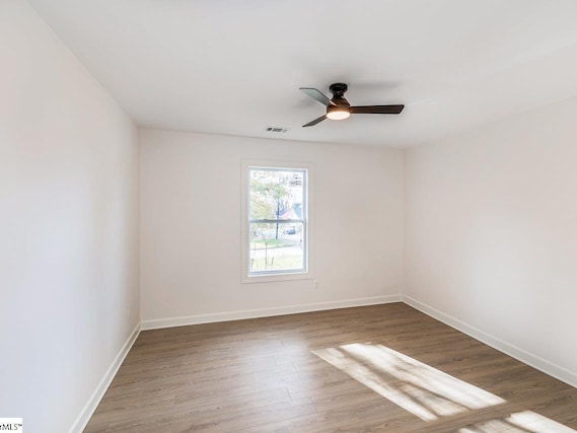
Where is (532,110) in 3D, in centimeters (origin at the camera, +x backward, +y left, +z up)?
(-259, -241, 105)

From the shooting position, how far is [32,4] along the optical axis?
1392mm

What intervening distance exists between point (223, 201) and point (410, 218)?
2941 mm

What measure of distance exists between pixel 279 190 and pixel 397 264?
91.7 inches

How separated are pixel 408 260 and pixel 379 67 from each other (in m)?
3.35

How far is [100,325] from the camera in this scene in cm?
230

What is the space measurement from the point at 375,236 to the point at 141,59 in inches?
148

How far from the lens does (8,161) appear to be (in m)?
1.25

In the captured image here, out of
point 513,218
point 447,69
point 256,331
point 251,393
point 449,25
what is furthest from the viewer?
point 256,331

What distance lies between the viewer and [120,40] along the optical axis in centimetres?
168

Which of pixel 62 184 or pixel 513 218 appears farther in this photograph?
pixel 513 218

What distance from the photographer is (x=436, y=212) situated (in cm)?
382

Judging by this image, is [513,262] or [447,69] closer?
[447,69]

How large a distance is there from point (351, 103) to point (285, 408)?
106 inches

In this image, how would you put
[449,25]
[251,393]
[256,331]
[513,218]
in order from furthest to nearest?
1. [256,331]
2. [513,218]
3. [251,393]
4. [449,25]

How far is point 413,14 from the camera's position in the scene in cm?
140

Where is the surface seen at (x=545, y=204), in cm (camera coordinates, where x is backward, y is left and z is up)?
(-250, -244, 12)

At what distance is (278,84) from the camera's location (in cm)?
221

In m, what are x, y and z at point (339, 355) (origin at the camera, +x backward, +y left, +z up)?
(-2.88, -0.54, -1.47)

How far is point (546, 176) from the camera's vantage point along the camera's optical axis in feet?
8.18

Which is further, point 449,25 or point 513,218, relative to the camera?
point 513,218

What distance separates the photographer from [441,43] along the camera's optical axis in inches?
64.1

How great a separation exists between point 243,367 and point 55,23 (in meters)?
2.88
